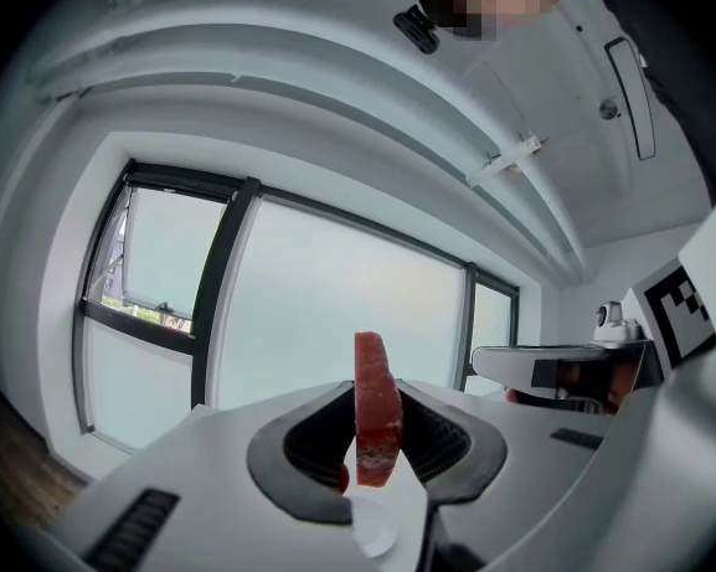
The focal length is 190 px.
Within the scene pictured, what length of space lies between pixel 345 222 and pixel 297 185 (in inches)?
13.61

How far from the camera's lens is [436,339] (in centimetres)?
127.4

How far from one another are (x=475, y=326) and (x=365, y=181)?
55.77 inches

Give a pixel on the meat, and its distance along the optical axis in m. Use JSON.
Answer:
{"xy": [374, 408], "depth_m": 0.065}

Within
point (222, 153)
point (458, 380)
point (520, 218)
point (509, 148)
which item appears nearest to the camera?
point (509, 148)

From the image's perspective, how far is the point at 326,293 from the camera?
1.034m

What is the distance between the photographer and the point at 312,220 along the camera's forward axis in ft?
3.440

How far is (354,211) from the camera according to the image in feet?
3.425

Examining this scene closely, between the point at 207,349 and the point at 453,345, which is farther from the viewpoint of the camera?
the point at 453,345

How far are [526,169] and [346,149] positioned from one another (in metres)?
0.897

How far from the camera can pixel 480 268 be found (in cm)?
143.5

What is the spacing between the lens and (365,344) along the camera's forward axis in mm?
101

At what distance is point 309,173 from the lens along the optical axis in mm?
781

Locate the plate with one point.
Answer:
[374,536]

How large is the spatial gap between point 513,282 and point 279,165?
2149mm

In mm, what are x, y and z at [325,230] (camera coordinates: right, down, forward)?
(-191, -327, 1072)

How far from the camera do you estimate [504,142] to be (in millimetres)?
557

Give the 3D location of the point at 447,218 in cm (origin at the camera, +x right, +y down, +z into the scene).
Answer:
(50.6, -38.9, 97.1)

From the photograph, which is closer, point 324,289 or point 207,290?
point 207,290
